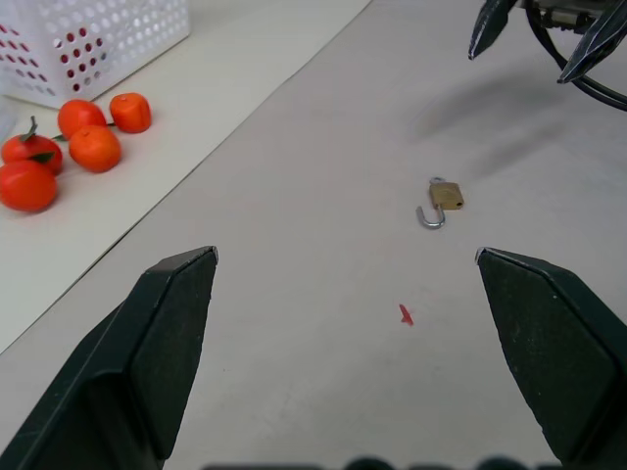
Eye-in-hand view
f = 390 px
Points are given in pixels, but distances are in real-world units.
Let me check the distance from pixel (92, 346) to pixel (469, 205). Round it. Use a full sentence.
The segment joining pixel (92, 346) and pixel (469, 205) has a length of 30 cm.
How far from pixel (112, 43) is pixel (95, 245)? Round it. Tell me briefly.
Pixel (95, 245) and pixel (112, 43) are 30 cm apart.
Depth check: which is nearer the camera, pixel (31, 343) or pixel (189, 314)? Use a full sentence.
In this photo, of pixel (31, 343) and pixel (189, 314), the one closer to the camera is pixel (189, 314).
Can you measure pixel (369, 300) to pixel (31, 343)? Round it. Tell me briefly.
The distance of pixel (369, 300) from pixel (31, 343) is about 21 cm.
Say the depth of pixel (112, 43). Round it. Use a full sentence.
Judging by eye, pixel (112, 43) is 45 cm from the camera.
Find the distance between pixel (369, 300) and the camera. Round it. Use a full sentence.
Seen from the camera, pixel (369, 300) lies at a depth of 25 cm.
